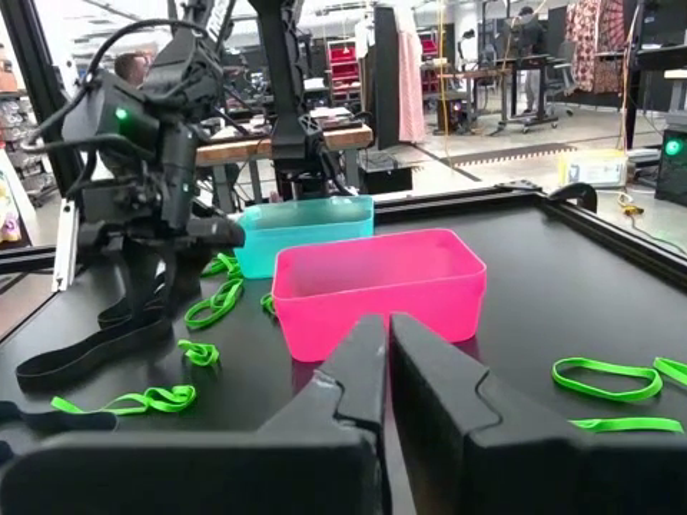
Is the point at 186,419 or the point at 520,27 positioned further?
the point at 520,27

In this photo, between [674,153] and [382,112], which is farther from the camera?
[674,153]

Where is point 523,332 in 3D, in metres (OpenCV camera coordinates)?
(0.167, 0.070, 0.434)

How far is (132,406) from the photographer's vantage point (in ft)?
1.299

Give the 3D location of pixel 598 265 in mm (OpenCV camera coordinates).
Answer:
(302, 9, 552)

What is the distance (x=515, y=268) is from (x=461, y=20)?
3.736 metres

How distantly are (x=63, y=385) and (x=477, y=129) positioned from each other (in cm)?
445.2

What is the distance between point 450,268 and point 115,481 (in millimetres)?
509

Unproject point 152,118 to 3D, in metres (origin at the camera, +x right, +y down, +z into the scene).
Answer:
(-0.188, -0.137, 0.452)

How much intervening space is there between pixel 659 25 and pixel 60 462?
3.759 metres

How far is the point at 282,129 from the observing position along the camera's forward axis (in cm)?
68.3

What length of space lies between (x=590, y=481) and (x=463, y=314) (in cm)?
39.0

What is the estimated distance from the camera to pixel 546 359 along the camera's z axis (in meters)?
0.393

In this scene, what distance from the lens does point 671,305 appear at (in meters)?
0.451

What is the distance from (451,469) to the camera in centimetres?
6.4

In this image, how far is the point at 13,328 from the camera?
55.7 cm

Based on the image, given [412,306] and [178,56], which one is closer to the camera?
[412,306]

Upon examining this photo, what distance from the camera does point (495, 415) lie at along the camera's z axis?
0.201ft

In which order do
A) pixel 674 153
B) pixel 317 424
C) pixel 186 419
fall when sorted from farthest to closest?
pixel 674 153, pixel 186 419, pixel 317 424

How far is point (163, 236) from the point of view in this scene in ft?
1.500

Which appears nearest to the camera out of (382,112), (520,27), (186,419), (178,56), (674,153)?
(186,419)

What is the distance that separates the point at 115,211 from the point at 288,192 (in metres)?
0.356

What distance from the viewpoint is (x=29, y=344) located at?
52.2 centimetres
